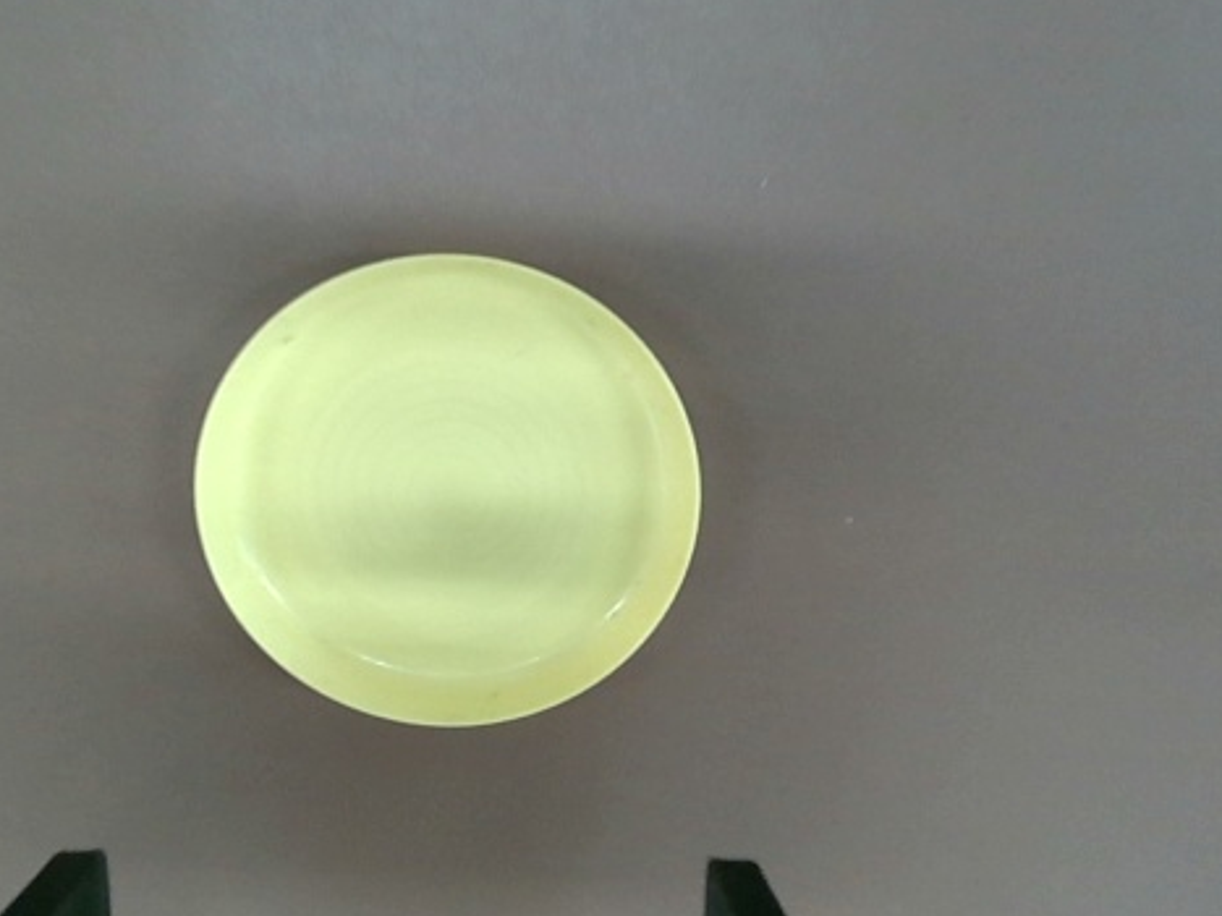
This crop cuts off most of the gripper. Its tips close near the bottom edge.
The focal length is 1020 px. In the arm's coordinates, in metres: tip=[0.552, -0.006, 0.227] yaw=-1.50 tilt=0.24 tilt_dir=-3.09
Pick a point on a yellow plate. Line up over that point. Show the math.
Yellow plate: at (451, 454)
Spot straight below the gripper: (448, 455)
Offset right in the image ≈ 0.001 m
Offset up in the image ≈ 0.000 m
Image right, in the arm's axes = (cos(yaw), sin(yaw)) = (cos(-1.50), sin(-1.50)) = (0.071, -0.997)
Image up, in the arm's axes = (-sin(yaw), cos(yaw)) = (0.997, 0.071)
Move = offset right × image right + offset up × image up = 0.001 × (0.071, -0.997) + 0.000 × (0.997, 0.071) = (0.000, -0.001) m
New position = tip + move = (0.552, -0.006) + (0.000, -0.001) = (0.552, -0.007) m
Distance to move = √(0.000² + (-0.001)²) = 0.001 m
Lined up before moving (within 0.02 m)? 0.001 < 0.02, so yes
